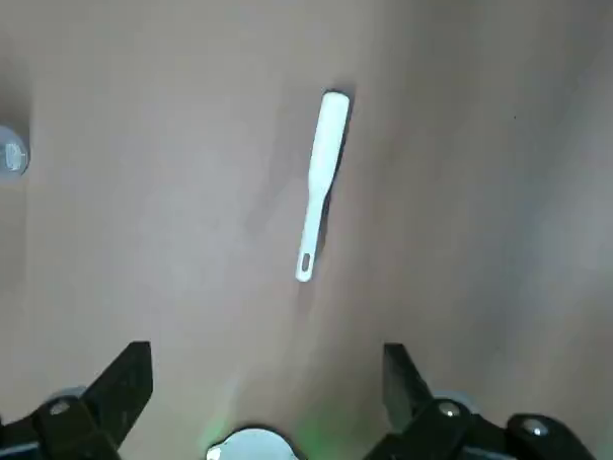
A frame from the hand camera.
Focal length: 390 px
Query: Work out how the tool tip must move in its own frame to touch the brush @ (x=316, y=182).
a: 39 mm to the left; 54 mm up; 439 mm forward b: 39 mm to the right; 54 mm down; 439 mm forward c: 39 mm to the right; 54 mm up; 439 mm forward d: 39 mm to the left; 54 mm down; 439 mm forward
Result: c
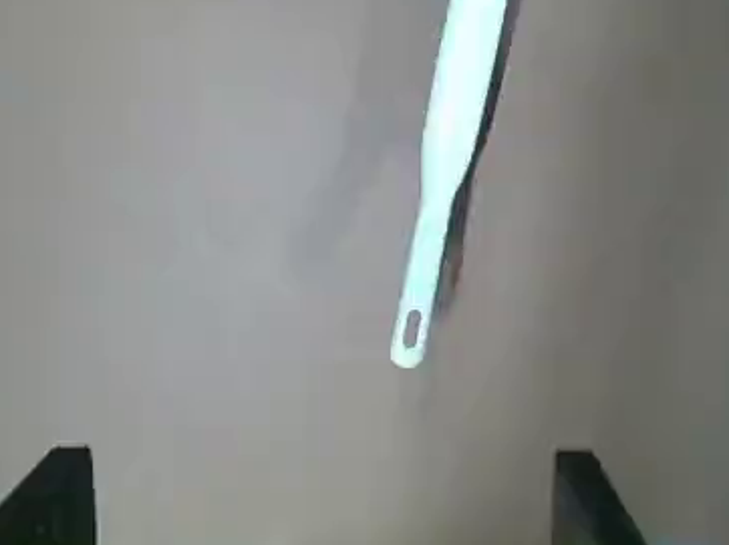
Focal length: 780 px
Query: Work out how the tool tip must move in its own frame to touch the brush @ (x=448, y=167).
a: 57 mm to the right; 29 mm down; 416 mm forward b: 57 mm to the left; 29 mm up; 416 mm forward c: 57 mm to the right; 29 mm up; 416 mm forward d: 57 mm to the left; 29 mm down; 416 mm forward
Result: c
